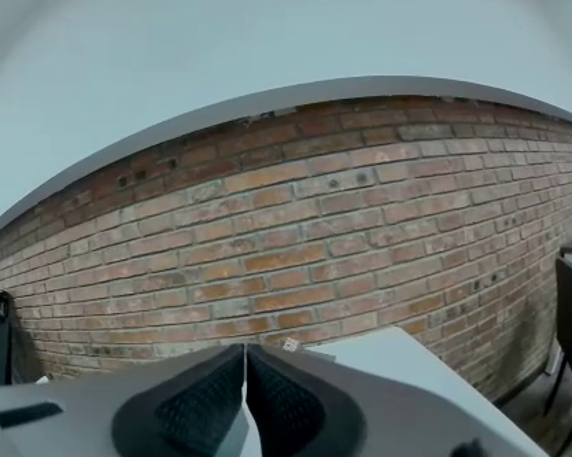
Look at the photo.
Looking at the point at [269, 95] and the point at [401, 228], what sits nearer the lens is the point at [269, 95].
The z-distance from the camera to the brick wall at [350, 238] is 59.2 centimeters.
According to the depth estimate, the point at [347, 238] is 59.2 centimeters from the camera.
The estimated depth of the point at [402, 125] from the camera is 61.3 centimeters.
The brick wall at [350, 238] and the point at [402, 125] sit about 40.5 centimeters from each other.
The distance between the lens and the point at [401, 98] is 61.4 centimeters.
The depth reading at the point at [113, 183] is 54.9 centimeters.
